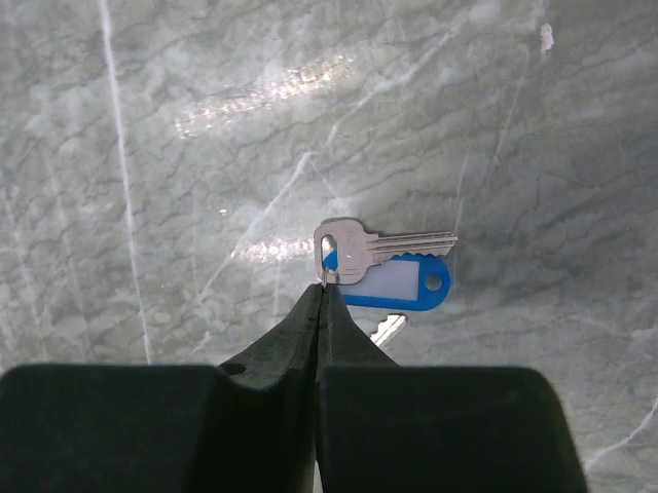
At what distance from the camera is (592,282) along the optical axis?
0.140 m

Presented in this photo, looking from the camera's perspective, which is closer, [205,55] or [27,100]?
[205,55]

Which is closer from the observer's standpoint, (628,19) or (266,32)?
(628,19)

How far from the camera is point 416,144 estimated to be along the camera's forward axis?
0.138 metres

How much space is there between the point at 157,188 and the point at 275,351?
0.120 metres

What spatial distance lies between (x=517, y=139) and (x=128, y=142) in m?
0.152

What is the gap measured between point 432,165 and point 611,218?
0.060 metres

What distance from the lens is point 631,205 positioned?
128 millimetres

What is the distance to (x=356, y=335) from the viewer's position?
0.096m

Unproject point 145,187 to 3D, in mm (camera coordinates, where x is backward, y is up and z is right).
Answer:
(-176, 25, -84)

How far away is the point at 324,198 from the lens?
0.155 meters

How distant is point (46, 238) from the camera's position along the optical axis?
8.07 inches

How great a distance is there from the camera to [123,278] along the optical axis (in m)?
0.201

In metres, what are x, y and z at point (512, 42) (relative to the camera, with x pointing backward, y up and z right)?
(-0.120, 0.060, 0.053)

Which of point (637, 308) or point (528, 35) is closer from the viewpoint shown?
point (528, 35)

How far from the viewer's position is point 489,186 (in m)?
0.137

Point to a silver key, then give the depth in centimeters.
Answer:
[360,250], 15.6 centimeters

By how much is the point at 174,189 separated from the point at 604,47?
0.160 m

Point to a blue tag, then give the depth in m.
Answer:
(401,283), 0.157 m
